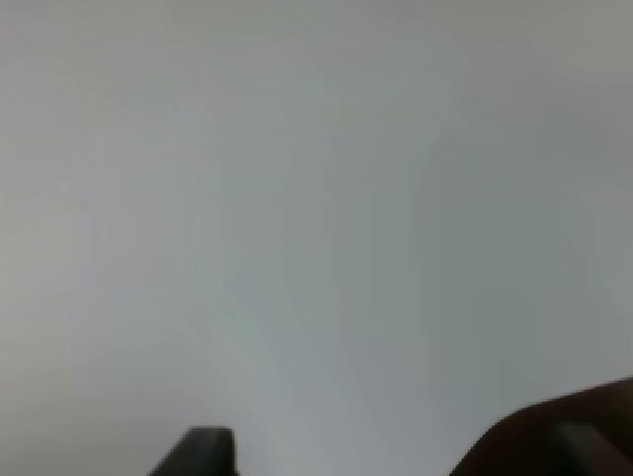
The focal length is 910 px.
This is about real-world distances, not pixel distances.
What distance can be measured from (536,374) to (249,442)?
11.5cm

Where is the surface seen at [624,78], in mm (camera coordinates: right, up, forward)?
(127, 65, 373)

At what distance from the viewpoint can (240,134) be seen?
359mm

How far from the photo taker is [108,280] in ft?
1.144

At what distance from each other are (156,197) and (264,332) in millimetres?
66

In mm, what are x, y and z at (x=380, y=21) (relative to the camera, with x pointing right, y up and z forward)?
(26, 87, 369)

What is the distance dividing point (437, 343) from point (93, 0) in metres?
0.187

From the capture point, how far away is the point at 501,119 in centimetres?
36.7

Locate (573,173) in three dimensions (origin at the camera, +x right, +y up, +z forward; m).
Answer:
(0.104, 0.026, 0.366)

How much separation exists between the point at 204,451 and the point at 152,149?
0.257m

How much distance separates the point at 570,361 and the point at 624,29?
0.139 meters

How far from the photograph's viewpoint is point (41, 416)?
341mm

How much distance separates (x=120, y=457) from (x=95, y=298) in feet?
0.196

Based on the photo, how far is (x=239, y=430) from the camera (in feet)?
1.129

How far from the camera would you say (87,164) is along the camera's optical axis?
35.4cm

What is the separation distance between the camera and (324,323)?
0.351 meters

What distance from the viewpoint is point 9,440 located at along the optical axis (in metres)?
0.339

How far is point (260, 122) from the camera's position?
360mm
